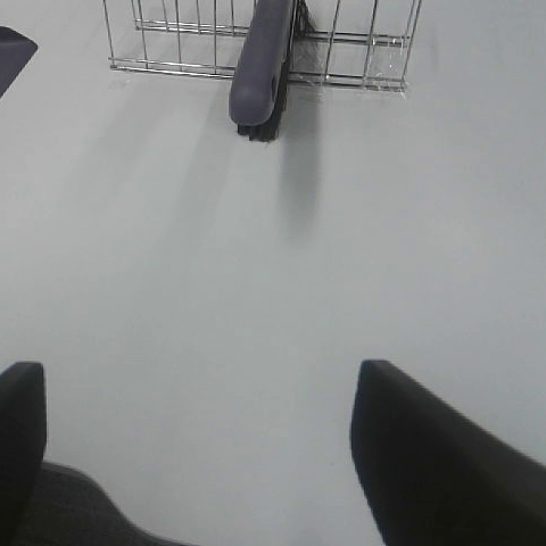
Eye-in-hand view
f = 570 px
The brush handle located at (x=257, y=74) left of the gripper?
nope
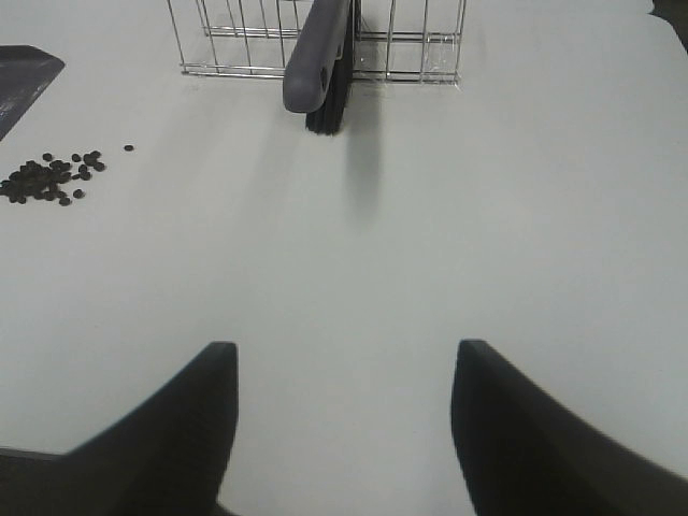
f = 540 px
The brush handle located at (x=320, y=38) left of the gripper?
yep
